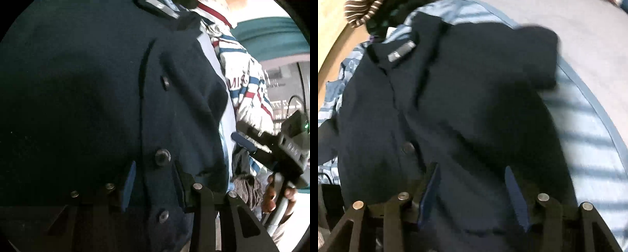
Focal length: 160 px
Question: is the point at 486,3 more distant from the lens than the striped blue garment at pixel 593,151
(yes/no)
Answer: Yes.

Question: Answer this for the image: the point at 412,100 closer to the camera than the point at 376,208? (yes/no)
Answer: No.

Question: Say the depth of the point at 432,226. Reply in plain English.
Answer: The camera is separated from the point at 432,226 by 0.185 m.

